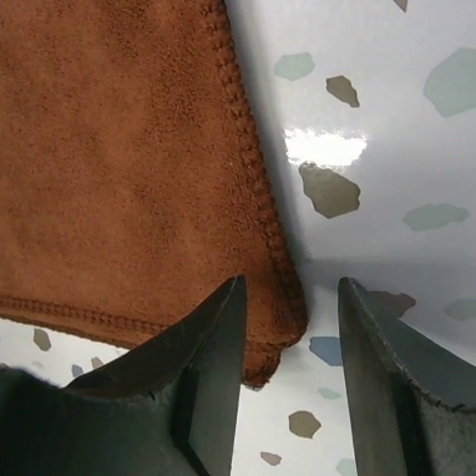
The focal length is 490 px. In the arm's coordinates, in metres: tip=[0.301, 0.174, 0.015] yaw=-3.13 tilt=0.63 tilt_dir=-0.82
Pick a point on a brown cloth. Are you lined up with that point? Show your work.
Brown cloth: pixel (80, 186)
Where the gripper would land, going straight down: (298, 282)
Gap right in the image: about -0.084 m
Gap up in the image: about 0.020 m
Image right, in the arm's axes = (cos(yaw), sin(yaw)) = (cos(-3.13), sin(-3.13)) = (-1.000, -0.012)
Image up, in the arm's axes = (-sin(yaw), cos(yaw)) = (0.012, -1.000)
Move = gap right * image right + gap up * image up = -0.084 * (-1.000, -0.012) + 0.020 * (0.012, -1.000) = (0.084, -0.019) m
Target = tip + move = (0.301, 0.174) + (0.084, -0.019) = (0.385, 0.155) m
Length of the move = sqrt(0.084^2 + (-0.019)^2) = 0.086 m
Lined up (within 0.02 m)? 0.086 >= 0.02, so no
